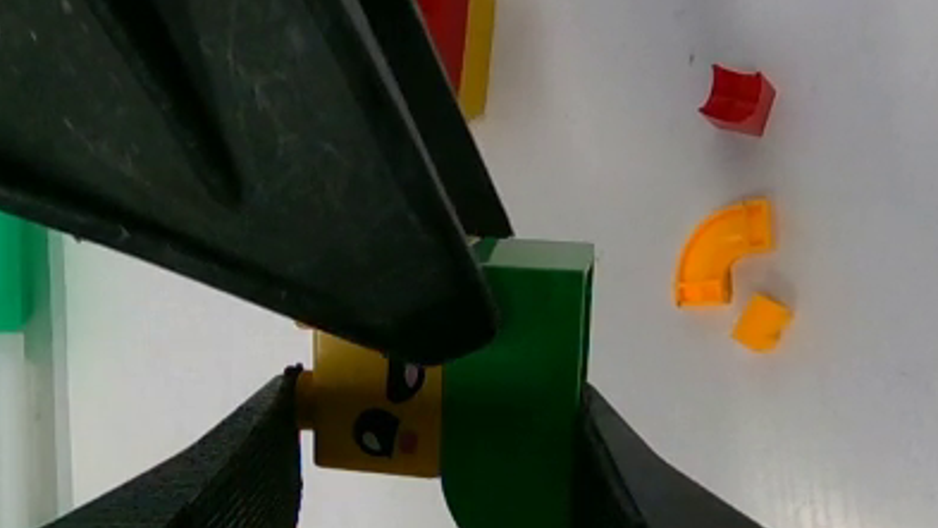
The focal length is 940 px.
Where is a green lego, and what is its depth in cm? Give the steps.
Position in the image: (509, 395)
Endpoints: (444, 407), (577, 419)
Size in pixels = √((577 - 444)² + (419 - 407)²) = 134 px
Physical size ≈ 1.9 cm
Depth = focal length · physical size / size in pixels = 940 · 1.9 / 134 = 13.3 cm
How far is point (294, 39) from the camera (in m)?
0.106
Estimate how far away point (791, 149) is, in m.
0.300
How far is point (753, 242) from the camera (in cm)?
29.8
